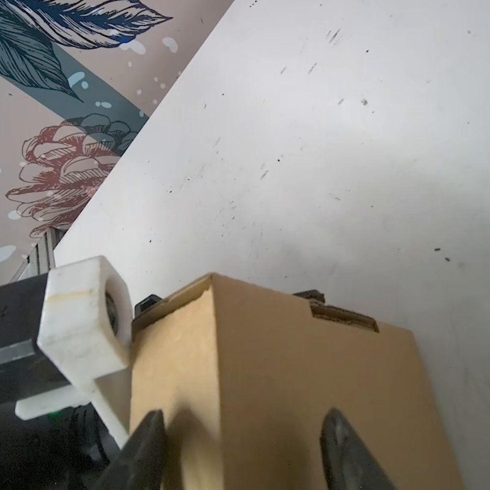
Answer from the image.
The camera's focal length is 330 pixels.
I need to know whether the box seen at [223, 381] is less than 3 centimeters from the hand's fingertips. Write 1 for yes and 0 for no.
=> 1
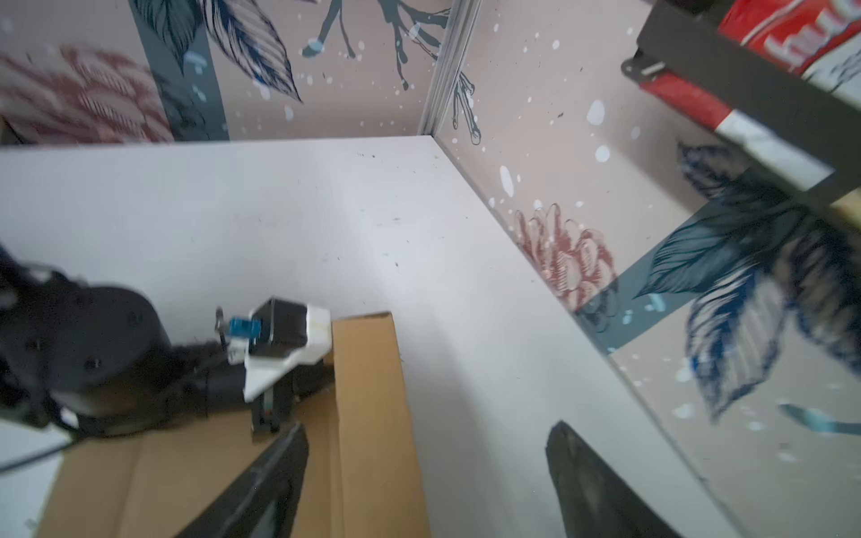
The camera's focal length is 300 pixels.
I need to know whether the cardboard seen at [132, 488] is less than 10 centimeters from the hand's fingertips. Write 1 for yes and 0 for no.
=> 0
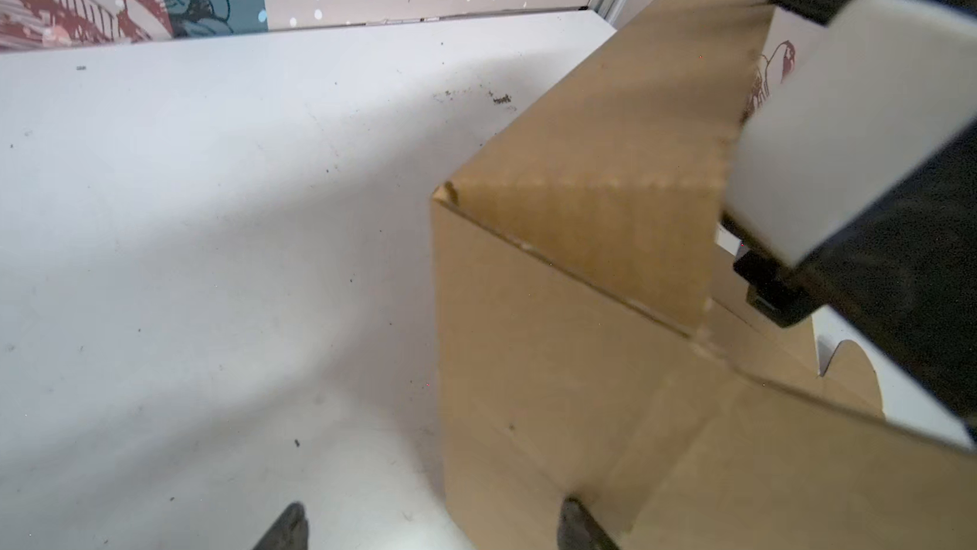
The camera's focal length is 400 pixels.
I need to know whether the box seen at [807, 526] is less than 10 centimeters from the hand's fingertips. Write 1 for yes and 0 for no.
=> 1
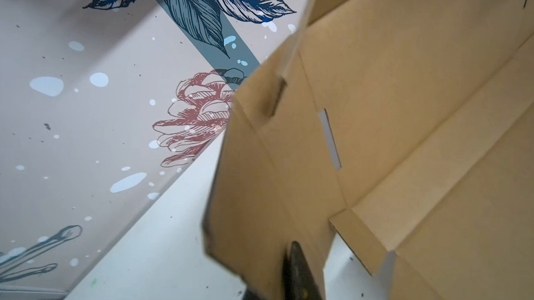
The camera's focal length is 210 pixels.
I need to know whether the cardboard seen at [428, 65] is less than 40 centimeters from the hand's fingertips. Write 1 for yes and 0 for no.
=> 1
